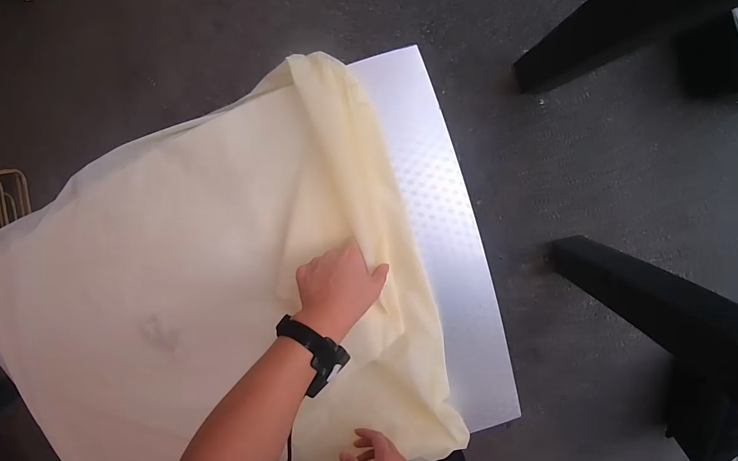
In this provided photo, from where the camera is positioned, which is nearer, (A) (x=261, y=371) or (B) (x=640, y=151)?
(A) (x=261, y=371)

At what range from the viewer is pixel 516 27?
0.969m

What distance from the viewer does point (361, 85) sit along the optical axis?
18.60 inches

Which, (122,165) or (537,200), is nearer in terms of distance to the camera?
(122,165)

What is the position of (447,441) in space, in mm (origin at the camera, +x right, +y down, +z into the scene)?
(115, 316, 501)

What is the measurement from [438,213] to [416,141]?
0.101 meters

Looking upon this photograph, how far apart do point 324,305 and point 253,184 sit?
8.05 inches

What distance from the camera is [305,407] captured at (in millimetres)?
525

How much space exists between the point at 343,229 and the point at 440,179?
0.145 m

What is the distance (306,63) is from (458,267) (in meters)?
0.349

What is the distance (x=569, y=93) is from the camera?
3.263 feet

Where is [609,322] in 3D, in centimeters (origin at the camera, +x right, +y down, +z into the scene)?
(82.9, 31.1, 109.8)

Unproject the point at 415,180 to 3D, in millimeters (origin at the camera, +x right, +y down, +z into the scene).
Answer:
(62, -66, 505)

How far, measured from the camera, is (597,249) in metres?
0.883

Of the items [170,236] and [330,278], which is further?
[170,236]

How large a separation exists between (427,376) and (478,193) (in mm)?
647

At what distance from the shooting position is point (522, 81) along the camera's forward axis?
985mm

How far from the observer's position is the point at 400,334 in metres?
0.514

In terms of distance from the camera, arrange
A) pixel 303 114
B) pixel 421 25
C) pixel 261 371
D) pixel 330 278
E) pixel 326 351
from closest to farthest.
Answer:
pixel 261 371, pixel 326 351, pixel 330 278, pixel 303 114, pixel 421 25

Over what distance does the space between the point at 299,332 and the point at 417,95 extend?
0.332 meters

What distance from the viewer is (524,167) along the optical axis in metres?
1.036

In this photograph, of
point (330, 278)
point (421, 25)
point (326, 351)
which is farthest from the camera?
point (421, 25)

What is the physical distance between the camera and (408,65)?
0.475 m
